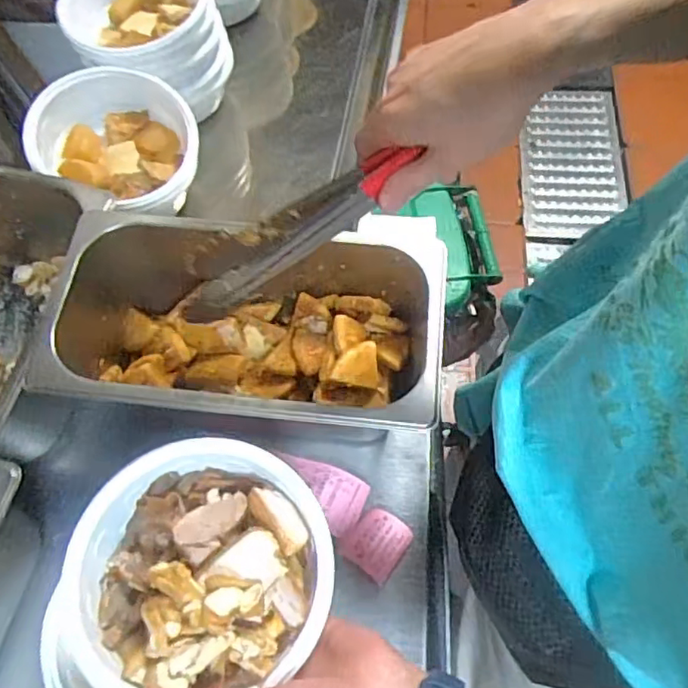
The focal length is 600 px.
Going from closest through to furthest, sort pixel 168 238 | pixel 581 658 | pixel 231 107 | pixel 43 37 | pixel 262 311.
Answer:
pixel 581 658, pixel 168 238, pixel 262 311, pixel 231 107, pixel 43 37

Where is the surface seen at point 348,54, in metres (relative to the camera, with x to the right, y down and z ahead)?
(0.007, -0.400, 0.830)

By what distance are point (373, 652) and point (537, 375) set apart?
199 mm

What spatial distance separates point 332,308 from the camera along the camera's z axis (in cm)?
57.6

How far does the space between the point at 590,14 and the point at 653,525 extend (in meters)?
0.26

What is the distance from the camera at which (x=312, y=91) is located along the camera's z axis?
80.4 centimetres

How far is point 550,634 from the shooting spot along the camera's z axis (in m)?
0.43

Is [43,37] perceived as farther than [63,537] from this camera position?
Yes

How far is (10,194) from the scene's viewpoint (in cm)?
56.7

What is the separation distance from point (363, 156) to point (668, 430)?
255 millimetres

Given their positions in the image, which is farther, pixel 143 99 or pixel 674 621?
pixel 143 99

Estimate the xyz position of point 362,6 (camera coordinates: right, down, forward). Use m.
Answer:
(0.026, -0.483, 0.858)

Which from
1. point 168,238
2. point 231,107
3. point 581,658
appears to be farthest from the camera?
point 231,107

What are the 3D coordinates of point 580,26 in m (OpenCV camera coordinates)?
(0.120, -0.161, 0.305)

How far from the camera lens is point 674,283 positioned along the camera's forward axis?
261 mm

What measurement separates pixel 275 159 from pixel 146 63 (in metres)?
0.19

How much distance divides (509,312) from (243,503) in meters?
0.25

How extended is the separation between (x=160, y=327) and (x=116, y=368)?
55mm

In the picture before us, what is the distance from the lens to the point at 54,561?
54.9 cm

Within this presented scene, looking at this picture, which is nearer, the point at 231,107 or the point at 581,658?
the point at 581,658

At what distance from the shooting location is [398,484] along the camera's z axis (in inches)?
22.82

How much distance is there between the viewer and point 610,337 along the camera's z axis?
296 millimetres

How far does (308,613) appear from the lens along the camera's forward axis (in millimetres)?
383
